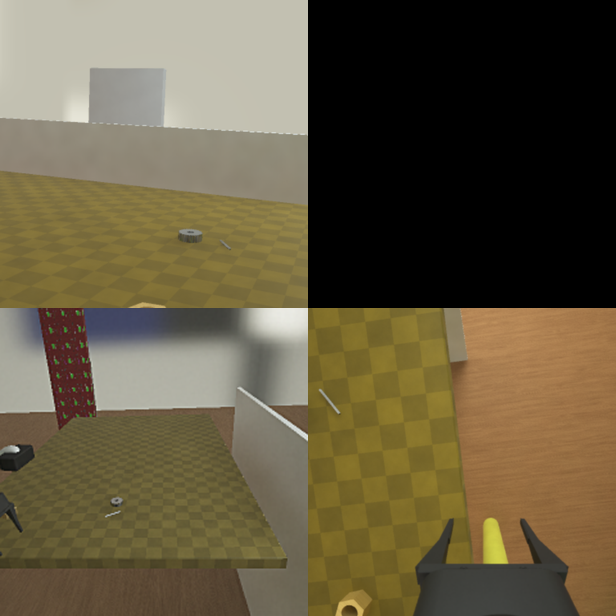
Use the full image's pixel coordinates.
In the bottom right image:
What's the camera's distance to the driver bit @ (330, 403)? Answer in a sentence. The driver bit @ (330, 403) sits about 219 mm away.
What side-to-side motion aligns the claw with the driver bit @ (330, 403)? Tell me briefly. For the driver bit @ (330, 403): 194 mm left.
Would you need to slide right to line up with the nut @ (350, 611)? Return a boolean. false
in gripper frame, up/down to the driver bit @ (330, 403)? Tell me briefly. A correction of 103 mm up.
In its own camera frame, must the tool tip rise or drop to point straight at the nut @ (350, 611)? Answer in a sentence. It has to go down to point at the nut @ (350, 611).
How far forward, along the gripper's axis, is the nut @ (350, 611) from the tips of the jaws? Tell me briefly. Still 13 mm.
